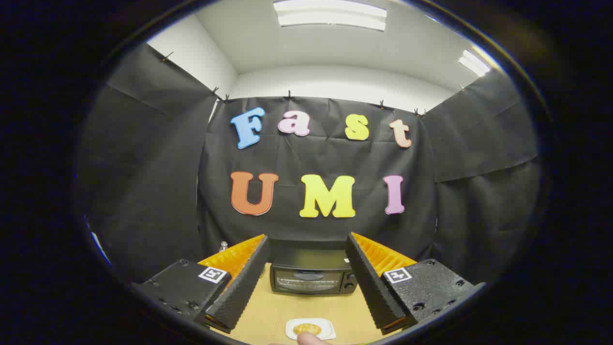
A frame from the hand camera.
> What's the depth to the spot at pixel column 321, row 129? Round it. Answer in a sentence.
In this image, the depth of the spot at pixel column 321, row 129 is roughly 1.08 m.
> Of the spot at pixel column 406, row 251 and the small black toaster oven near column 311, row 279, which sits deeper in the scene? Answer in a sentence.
When the spot at pixel column 406, row 251 and the small black toaster oven near column 311, row 279 are compared by camera distance, the farther is the spot at pixel column 406, row 251.
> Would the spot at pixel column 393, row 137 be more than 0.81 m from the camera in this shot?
Yep.
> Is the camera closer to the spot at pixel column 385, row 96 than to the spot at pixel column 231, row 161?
Nope.
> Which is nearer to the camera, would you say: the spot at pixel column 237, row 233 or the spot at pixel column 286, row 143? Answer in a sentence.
Weighing the spot at pixel column 237, row 233 against the spot at pixel column 286, row 143 for camera distance, the nearer is the spot at pixel column 237, row 233.
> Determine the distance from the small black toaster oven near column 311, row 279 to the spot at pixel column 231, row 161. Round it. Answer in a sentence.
The real-world distance between the small black toaster oven near column 311, row 279 and the spot at pixel column 231, row 161 is approximately 0.92 m.
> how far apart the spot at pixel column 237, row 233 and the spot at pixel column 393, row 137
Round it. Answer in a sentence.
Taking depth into account, the spot at pixel column 237, row 233 and the spot at pixel column 393, row 137 are 1.38 m apart.
